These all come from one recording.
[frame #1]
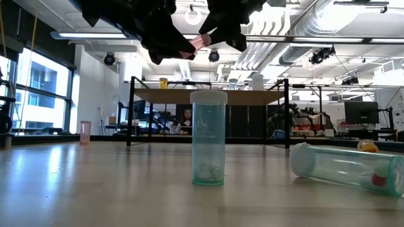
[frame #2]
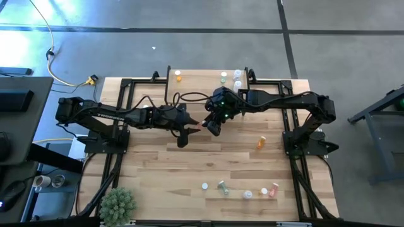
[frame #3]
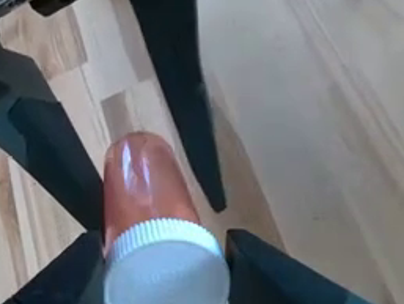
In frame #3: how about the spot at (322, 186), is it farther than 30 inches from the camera no
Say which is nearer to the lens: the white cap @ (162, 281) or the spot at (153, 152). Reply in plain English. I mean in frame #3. Of the spot at (153, 152) and the white cap @ (162, 281), the one nearer the lens is the white cap @ (162, 281).
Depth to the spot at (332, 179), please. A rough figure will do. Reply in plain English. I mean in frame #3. The depth of the spot at (332, 179) is 13 inches.
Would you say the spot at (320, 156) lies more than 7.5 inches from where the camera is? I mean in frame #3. yes
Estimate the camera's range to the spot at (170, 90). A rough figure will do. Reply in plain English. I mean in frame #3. The camera is separated from the spot at (170, 90) by 5 inches.
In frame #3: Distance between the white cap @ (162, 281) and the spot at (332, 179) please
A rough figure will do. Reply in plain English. The segment joining the white cap @ (162, 281) and the spot at (332, 179) has a length of 9 inches.
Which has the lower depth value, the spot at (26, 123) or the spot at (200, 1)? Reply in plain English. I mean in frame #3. For the spot at (26, 123) versus the spot at (200, 1), closer to the camera is the spot at (26, 123).
